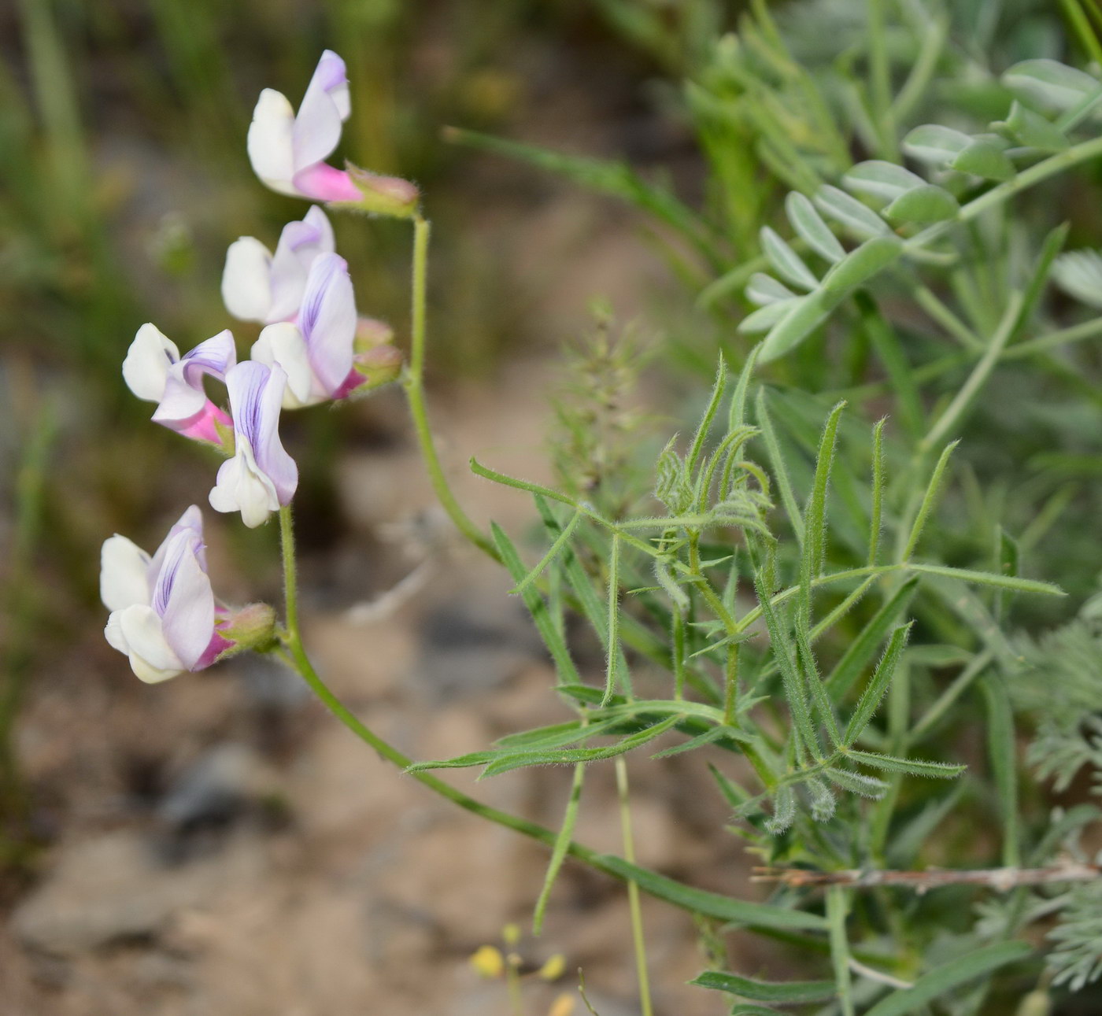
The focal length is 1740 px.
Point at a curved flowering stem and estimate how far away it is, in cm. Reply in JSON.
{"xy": [508, 819], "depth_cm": 22.0}
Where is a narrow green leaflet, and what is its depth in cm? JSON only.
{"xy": [597, 179], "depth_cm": 27.1}
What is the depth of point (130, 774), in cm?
35.8
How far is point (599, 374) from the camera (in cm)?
25.1
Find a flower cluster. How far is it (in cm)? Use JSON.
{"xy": [255, 385], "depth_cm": 20.1}
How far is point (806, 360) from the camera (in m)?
0.275
